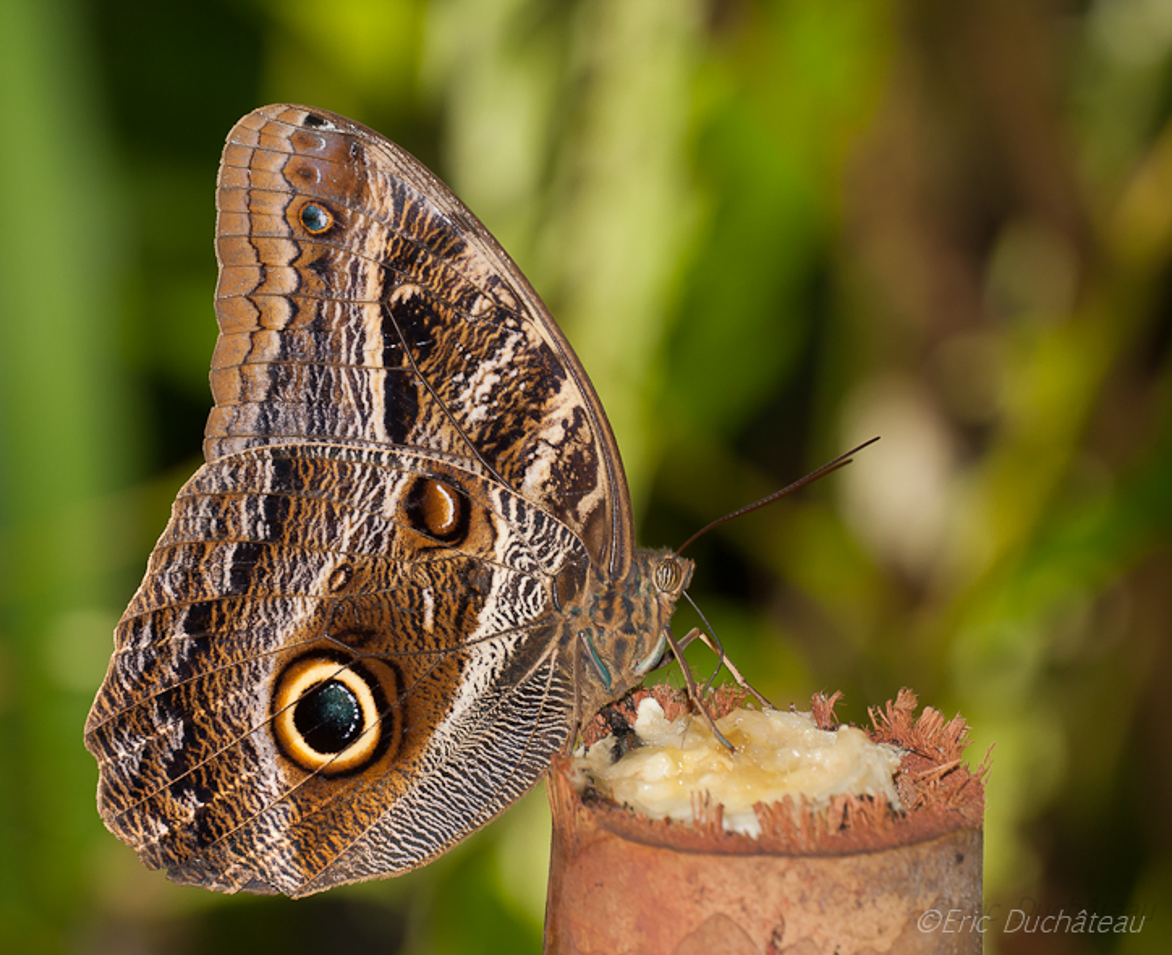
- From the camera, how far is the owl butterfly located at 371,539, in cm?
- Approx. 23.0 centimeters.
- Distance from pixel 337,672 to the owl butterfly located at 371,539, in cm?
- Approx. 1.8 centimeters.
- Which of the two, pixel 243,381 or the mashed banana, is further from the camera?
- Pixel 243,381.
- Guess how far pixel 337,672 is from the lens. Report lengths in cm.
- Approx. 22.7 centimeters.
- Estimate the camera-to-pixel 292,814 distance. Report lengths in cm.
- Approx. 22.3 centimeters.
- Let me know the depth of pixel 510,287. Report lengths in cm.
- Approx. 22.6 centimeters.
